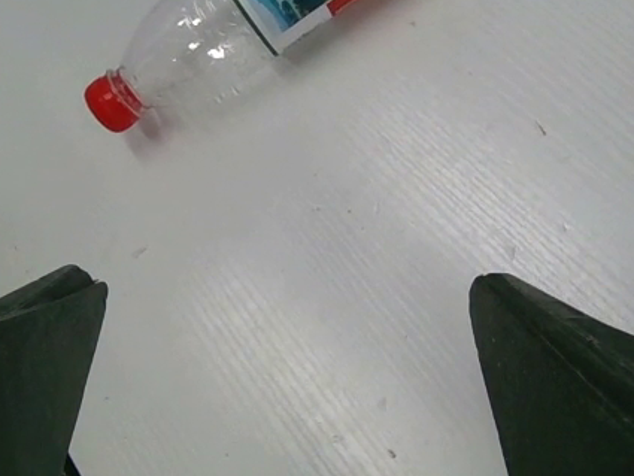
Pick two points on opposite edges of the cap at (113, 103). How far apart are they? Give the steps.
True size ~ 3.1 cm
Opposite edges: (95, 81), (132, 126)
Size in the image = sqrt((132 - 95)**2 + (126 - 81)**2) = 58 px
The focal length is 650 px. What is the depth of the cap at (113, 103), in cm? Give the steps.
Depth = focal length * true size / size in the image = 650 * 3.1 / 58 = 34.7 cm
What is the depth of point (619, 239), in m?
0.289
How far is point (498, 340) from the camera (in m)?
0.130
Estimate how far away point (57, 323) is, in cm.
12.3
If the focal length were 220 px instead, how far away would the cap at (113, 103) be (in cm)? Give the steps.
Depth = focal length * true size / size in the image = 220 * 3.1 / 58 = 11.8 cm
